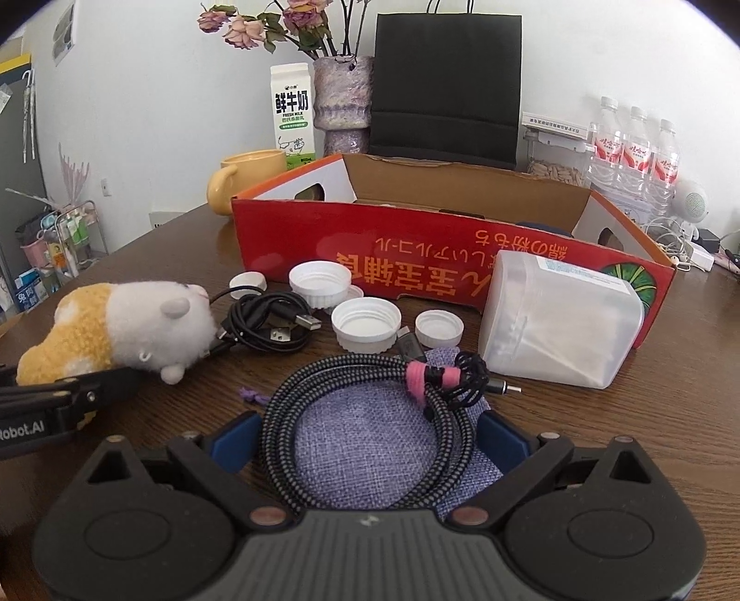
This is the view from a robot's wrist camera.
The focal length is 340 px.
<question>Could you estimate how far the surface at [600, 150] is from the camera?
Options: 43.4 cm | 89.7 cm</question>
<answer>43.4 cm</answer>
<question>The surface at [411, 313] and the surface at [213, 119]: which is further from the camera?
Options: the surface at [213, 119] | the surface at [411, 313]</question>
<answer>the surface at [213, 119]</answer>
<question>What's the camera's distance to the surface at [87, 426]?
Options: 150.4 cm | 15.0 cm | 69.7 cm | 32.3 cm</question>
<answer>15.0 cm</answer>
